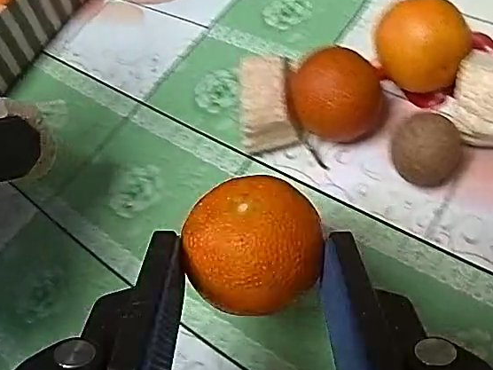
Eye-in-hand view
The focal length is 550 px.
Query: If arms enter from the left and right edges of the photo and the nearer arm always does the grasp, should the right arm take the small brown round fruit located at (x=426, y=151)?
Result: yes
Query: If the small brown round fruit located at (x=426, y=151) were knocked straight sideways toward the closer of the photo's left and right edges, which edge would it head for, right or left?
Result: right
